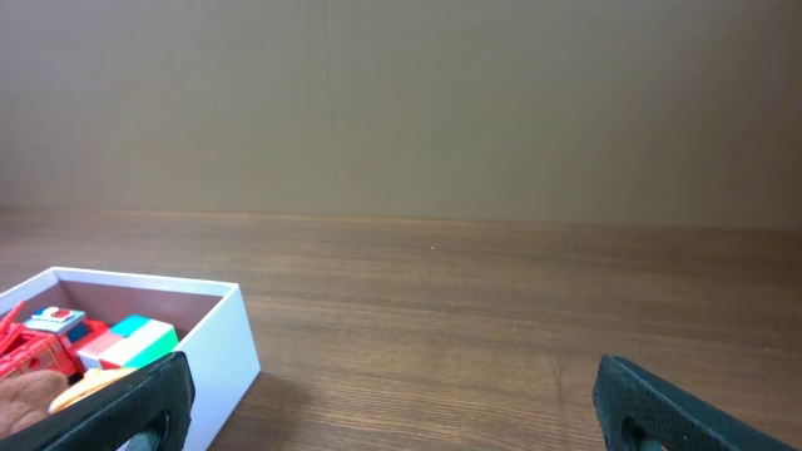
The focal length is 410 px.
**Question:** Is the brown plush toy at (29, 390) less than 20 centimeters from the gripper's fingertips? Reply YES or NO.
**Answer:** NO.

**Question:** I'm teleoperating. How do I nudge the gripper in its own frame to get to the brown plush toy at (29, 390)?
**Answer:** 22.5 centimeters to the left, 12.3 centimeters down and 10.9 centimeters forward.

